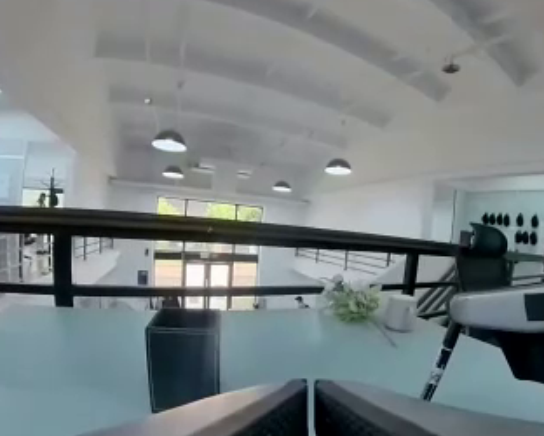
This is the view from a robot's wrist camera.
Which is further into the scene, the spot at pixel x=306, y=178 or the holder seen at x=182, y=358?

The spot at pixel x=306, y=178

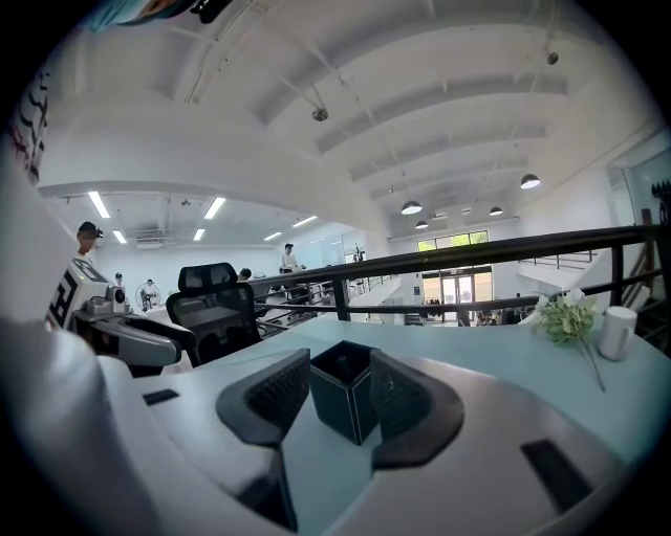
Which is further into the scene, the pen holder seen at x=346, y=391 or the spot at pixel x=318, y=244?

The spot at pixel x=318, y=244

